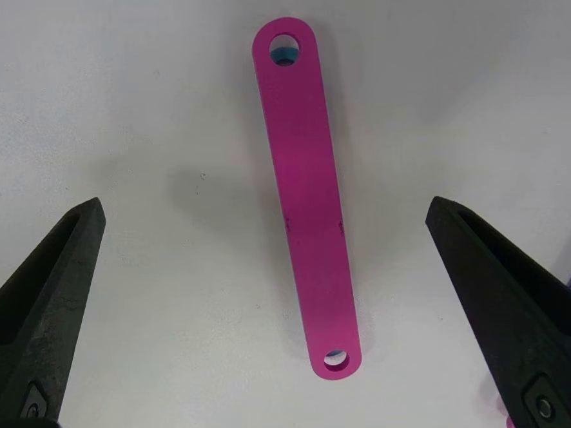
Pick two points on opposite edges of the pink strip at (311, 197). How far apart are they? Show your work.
Real size: about 2.0 cm
Endpoints: (281, 203), (339, 193)
Size in the image = sqrt((339 - 281)^2 + (203 - 193)^2) = 59 px
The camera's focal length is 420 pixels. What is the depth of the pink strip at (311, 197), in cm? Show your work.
Distance = focal length * real size / size in the image = 420 * 2.0 / 59 = 14.2 cm
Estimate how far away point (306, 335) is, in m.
0.157
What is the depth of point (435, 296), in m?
0.164
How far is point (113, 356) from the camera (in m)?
0.169
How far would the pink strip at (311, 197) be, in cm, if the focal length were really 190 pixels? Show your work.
Distance = focal length * real size / size in the image = 190 * 2.0 / 59 = 6.4 cm
